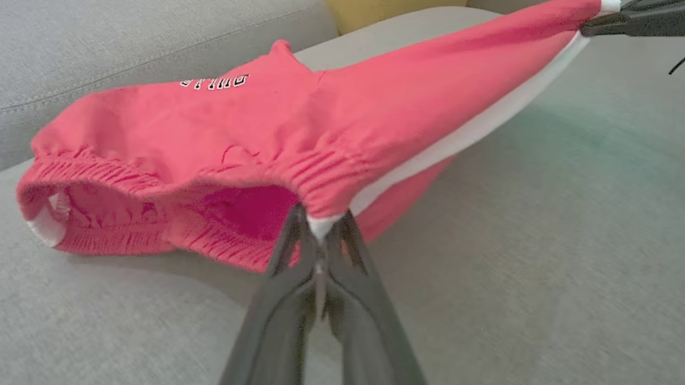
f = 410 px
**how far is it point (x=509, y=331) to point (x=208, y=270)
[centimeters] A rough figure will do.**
15 centimeters.

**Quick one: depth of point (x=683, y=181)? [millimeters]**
318 millimeters.

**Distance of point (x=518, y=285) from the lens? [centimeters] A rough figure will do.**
22 centimeters.

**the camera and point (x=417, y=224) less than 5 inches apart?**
No.

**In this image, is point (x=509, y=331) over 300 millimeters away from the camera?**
No.

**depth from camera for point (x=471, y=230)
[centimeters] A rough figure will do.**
24 centimeters.

